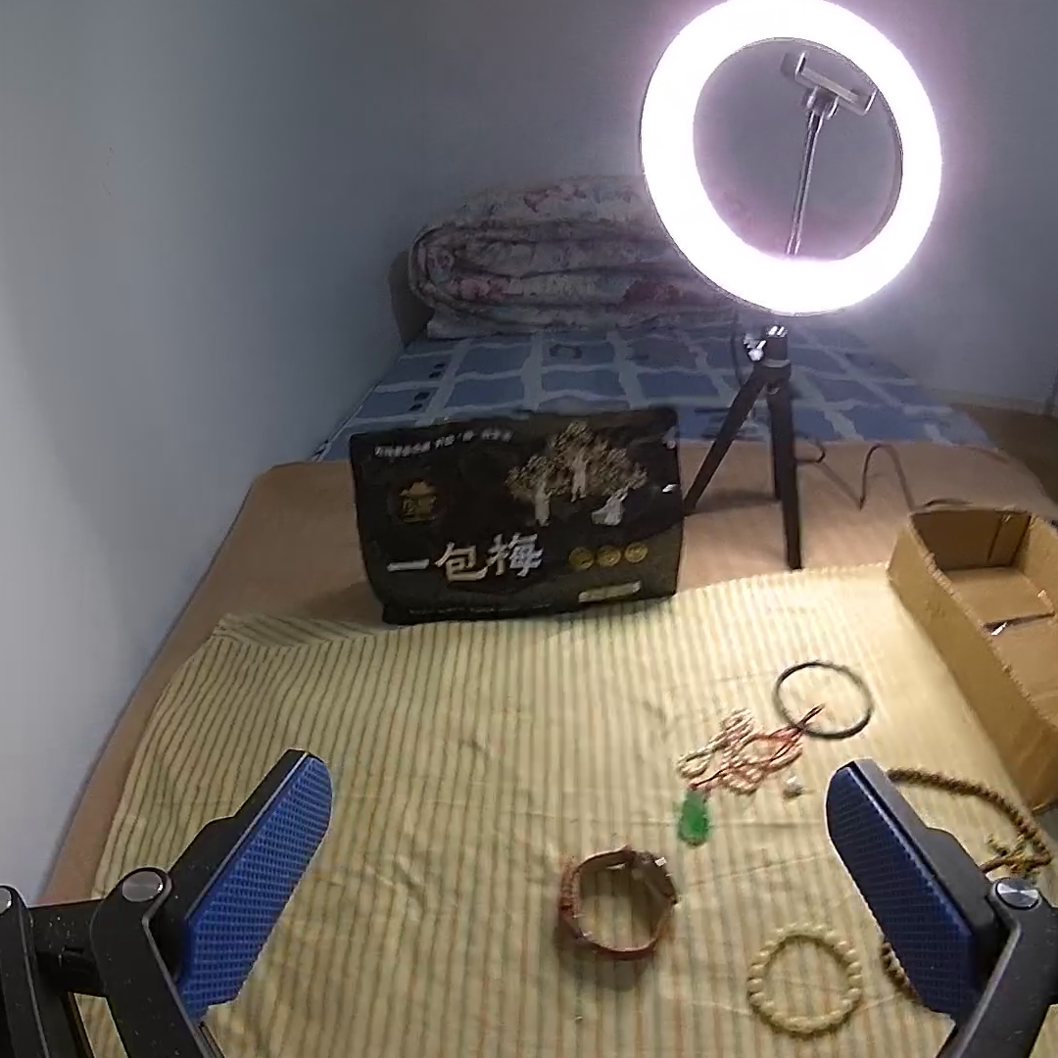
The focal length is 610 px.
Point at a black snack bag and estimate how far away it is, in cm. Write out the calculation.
Position in the image: (522, 520)
Edge pixels: (514, 415), (536, 615)
Apparent size = sqrt((536 - 514)^2 + (615 - 415)^2) = 201 px
Physical size: about 14.8 cm
Distance = focal length * physical size / apparent size = 610 * 14.8 / 201 = 44.9 cm
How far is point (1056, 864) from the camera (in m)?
0.248
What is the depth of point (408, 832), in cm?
31.2
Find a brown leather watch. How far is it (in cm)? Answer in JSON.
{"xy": [617, 902], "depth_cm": 27.8}
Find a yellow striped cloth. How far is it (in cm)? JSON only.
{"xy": [424, 755], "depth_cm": 35.4}
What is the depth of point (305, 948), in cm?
25.2
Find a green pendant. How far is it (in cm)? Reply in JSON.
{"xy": [696, 821], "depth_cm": 31.1}
